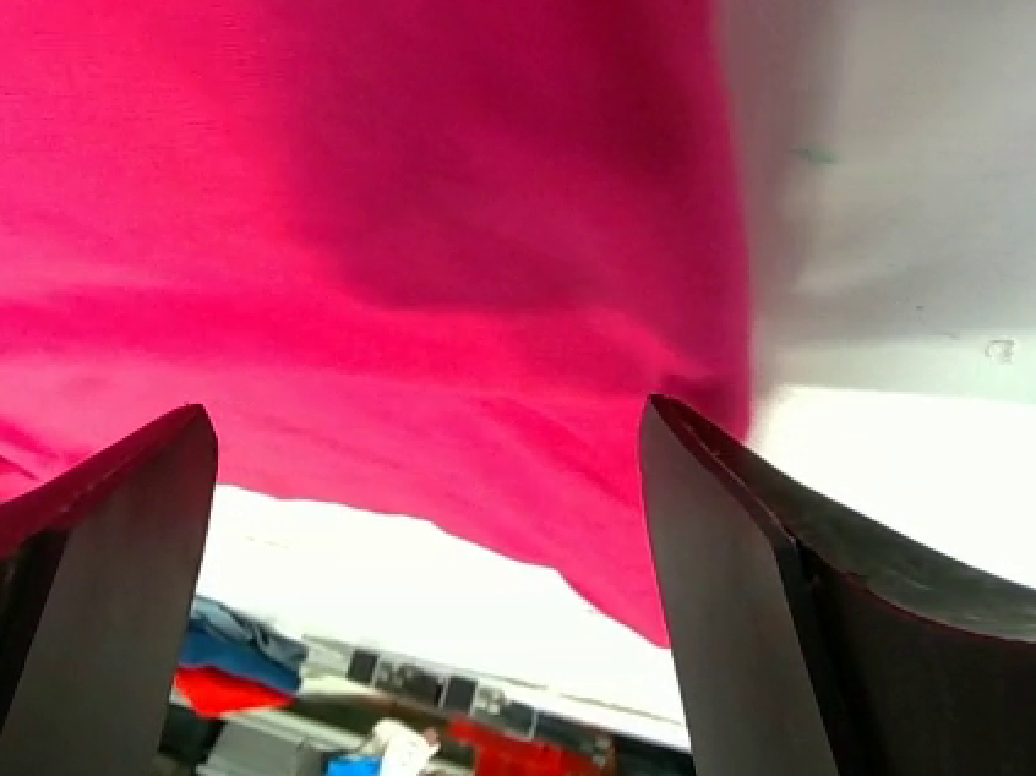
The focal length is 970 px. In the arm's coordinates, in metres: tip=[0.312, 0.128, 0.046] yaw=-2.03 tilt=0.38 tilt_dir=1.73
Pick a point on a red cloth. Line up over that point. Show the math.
Red cloth: at (148, 55)
Going straight down, the gripper lands at: (456, 332)
Offset right in the picture: about -0.040 m
Offset up in the picture: about 0.048 m
Picture right, in the arm's axes = (cos(yaw), sin(yaw)) = (cos(-2.03), sin(-2.03)) = (-0.443, -0.896)
Picture up, in the arm's axes = (-sin(yaw), cos(yaw)) = (0.896, -0.443)
Move = offset right * picture right + offset up * picture up = -0.040 * (-0.443, -0.896) + 0.048 * (0.896, -0.443) = (0.061, 0.015) m
Target = tip + move = (0.312, 0.128) + (0.061, 0.015) = (0.373, 0.143) m
Distance to move = sqrt(0.061^2 + 0.015^2) = 0.063 m
Lined up before moving (within 0.02 m)? 0.063 >= 0.02, so no
